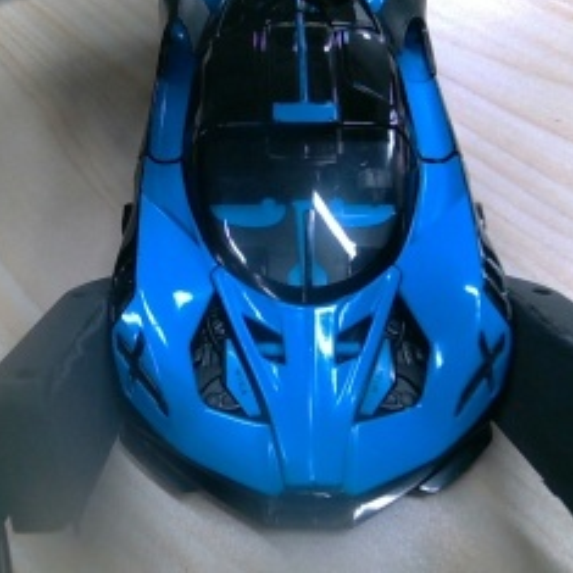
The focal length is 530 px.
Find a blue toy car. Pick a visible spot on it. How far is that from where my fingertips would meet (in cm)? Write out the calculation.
Where the fingertips would meet: pixel (297, 310), depth: about 11.2 cm
Blue toy car: pixel (310, 308), depth: about 7.3 cm
Forward = object depth - fingertip depth = 7.3 - 11.2 = -3.9 cm
Right of the fingertips: about -0.1 cm
Down from the fingertips: about -0.3 cm
Distance = sqrt(forward^2 + right^2 + down^2) = sqrt((-3.9)^2 + (-0.1)^2 + (-0.3)^2) = 3.9 cm
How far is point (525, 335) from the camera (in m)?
0.076
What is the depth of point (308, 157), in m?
0.079
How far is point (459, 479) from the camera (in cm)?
9.5
